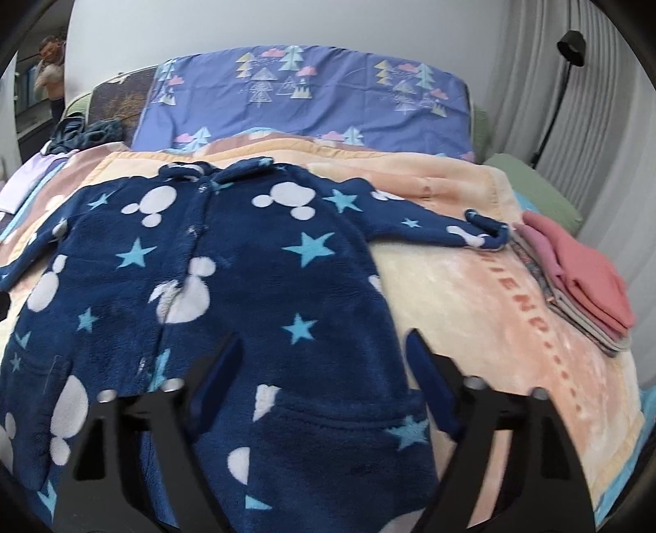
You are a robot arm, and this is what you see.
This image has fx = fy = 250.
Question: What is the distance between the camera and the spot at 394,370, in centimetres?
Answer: 15.6 centimetres

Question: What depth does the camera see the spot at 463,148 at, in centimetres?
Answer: 90.2 centimetres

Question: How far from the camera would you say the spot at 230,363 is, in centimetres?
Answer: 8.9 centimetres

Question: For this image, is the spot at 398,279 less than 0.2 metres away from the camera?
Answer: no

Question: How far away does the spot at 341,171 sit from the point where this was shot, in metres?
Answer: 0.492 metres

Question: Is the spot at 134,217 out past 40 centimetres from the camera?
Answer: no

